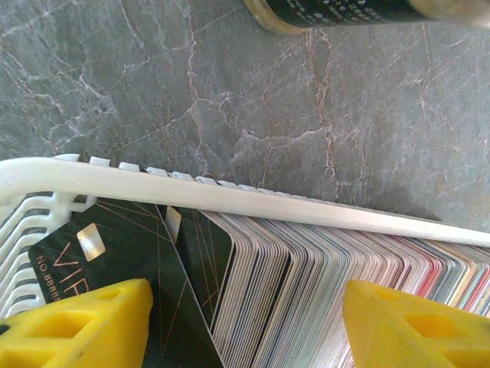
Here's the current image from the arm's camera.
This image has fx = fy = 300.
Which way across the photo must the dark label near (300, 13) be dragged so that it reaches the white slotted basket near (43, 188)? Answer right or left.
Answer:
left
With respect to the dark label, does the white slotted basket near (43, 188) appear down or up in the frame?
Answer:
down
